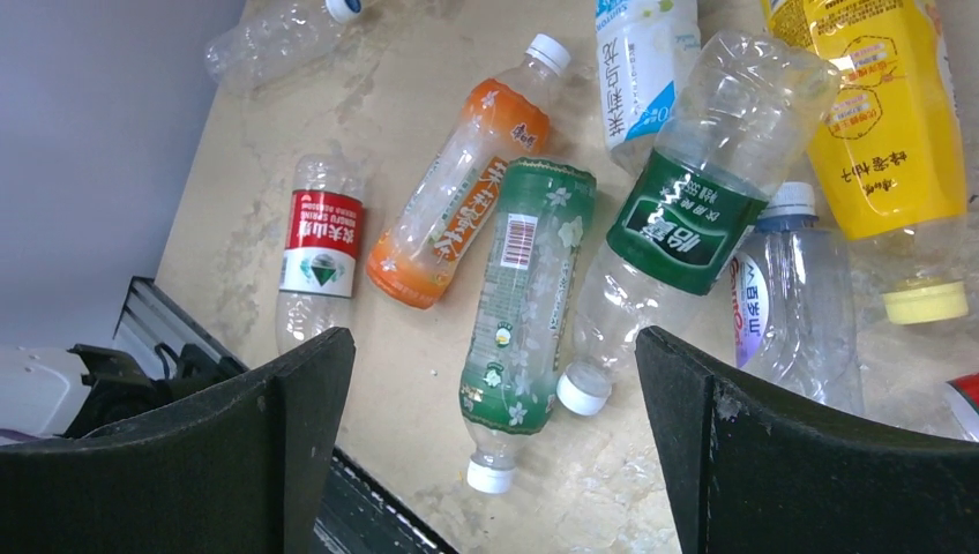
If the image were rotated 90 degrees counterclockwise, would the green flowered bottle located at (x=508, y=386) be above or below the yellow bottle located at (x=886, y=150)?
1. above 2. below
2
If a laser pointer held at the green flowered bottle located at (x=508, y=386) put its dot on the yellow bottle located at (x=886, y=150), in which direction across the image was it shining, left or right?
1. right 2. left
1
If someone said the yellow bottle located at (x=886, y=150) is farther from the camera than the orange bottle located at (x=505, y=121), would they be right or wrong?
1. wrong 2. right
1
